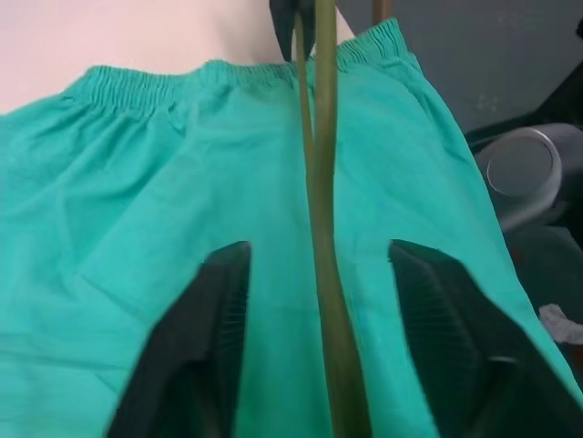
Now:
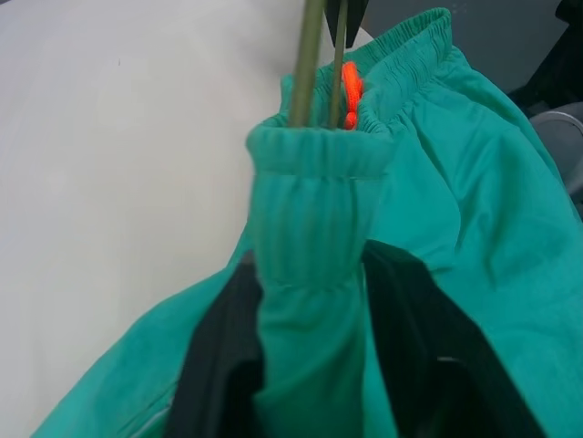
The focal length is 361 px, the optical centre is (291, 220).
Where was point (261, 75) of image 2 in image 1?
[233, 42]
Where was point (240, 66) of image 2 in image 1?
[216, 31]
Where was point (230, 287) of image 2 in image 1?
on the gripper
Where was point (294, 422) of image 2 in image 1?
out of view
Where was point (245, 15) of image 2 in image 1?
out of view
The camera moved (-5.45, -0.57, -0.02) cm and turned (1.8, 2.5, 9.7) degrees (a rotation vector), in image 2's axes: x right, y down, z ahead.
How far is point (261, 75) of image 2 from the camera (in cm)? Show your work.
In image 1: (233, 42)
Lens distortion: small
With the camera's turn undone = (233, 42) rotated by (-1.8, -2.5, -9.7) degrees = (190, 68)
Disparity in x = 190 - 261 = -71 px
Pixels from centre = 190 - 291 = -101 px
Depth = (focal length * move right - pixels from centre * move ahead) / disparity = (361 * (-5.45) - (-101) * (-0.02)) / (-71) = (-1967.45 - 2.02) / (-71) = -1969.47 / (-71) = 27.7 cm
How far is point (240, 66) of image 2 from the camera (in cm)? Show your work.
In image 1: (216, 31)
Lens distortion: small
With the camera's turn undone = (216, 31) rotated by (-1.8, -2.5, -9.7) degrees = (171, 60)
Disparity in x = 171 - 240 = -69 px
Pixels from centre = 171 - 291 = -120 px
Depth = (focal length * move right - pixels from centre * move ahead) / disparity = (361 * (-5.45) - (-120) * (-0.02)) / (-69) = (-1967.45 - 2.4) / (-69) = -1969.85 / (-69) = 28.5 cm
